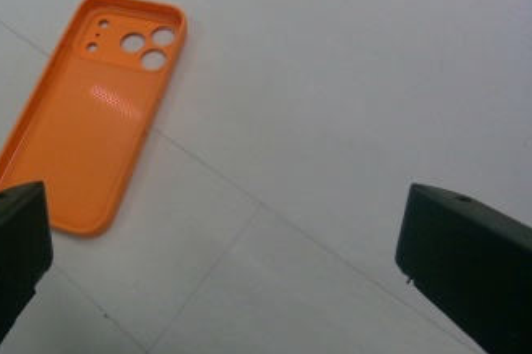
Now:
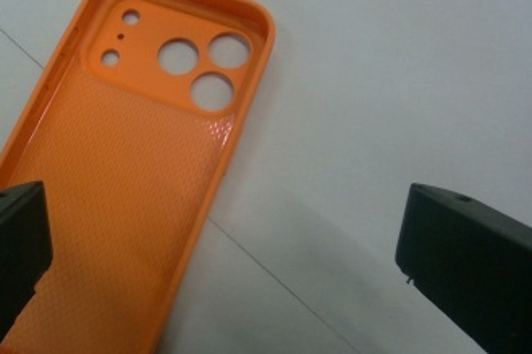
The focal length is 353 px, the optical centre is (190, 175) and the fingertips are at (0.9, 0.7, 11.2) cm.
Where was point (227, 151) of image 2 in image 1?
[162, 87]
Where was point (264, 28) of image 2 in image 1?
[179, 19]
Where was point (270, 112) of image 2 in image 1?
[189, 67]
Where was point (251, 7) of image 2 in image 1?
[171, 8]
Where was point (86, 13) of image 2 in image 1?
[76, 22]
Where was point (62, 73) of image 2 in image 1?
[63, 56]
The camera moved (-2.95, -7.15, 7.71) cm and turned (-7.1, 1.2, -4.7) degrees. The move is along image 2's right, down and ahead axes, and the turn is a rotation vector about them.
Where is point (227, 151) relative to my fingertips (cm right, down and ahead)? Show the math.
Match in image 1: (162, 87)
Lens distortion: small
With the camera's turn undone = (162, 87) rotated by (7.1, -1.2, 4.7) degrees = (163, 36)
Disparity in y = 36 - 151 = -115 px
Pixels from centre = 36 - 175 = -139 px
Depth = (focal length * move down - pixels from centre * move ahead) / disparity = (353 * (-7.15) - (-139) * 7.71) / (-115) = (-2523.95 - (-1071.69)) / (-115) = -1452.26 / (-115) = 12.6 cm
Right of the camera = (x - centre x) * depth / focal length = (227 - 190) * 12.6 / 353 = 1.3 cm
Down from the camera = (y - centre y) * depth / focal length = (151 - 175) * 12.6 / 353 = -0.9 cm
Offset = (right, down, depth) - fingertips = (1.3, -0.9, 12.6) - (0.9, 0.7, 11.2) = (0.4, -1.6, 1.4) cm
Would the fingertips close on that exact spot? no
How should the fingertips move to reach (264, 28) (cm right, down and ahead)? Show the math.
Match in image 1: (179, 19)
Lens distortion: small
With the camera's turn undone = (179, 19) rotated by (7.1, -1.2, 4.7) degrees = (186, -37)
Disparity in x = 186 - 264 = -78 px
Pixels from centre = 186 - 190 = -4 px
Depth = (focal length * move right - pixels from centre * move ahead) / disparity = (353 * (-2.95) - (-4) * 7.71) / (-78) = (-1041.35 - (-30.84)) / (-78) = -1010.51 / (-78) = 13.0 cm
Right of the camera = (x - centre x) * depth / focal length = (264 - 190) * 13.0 / 353 = 2.7 cm
Down from the camera = (y - centre y) * depth / focal length = (28 - 175) * 13.0 / 353 = -5.4 cm
Offset = (right, down, depth) - fingertips = (2.7, -5.4, 13.0) - (0.9, 0.7, 11.2) = (1.8, -6.1, 1.8) cm
Would the fingertips close on that exact spot? no
